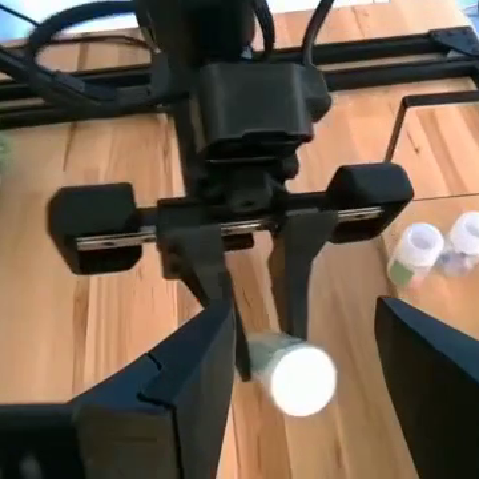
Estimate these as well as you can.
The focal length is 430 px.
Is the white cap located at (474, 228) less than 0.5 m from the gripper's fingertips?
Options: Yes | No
Yes
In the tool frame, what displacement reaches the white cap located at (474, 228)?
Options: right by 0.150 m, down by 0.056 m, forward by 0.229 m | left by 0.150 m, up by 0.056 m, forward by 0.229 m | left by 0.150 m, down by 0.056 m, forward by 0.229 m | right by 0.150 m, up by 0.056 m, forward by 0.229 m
right by 0.150 m, down by 0.056 m, forward by 0.229 m
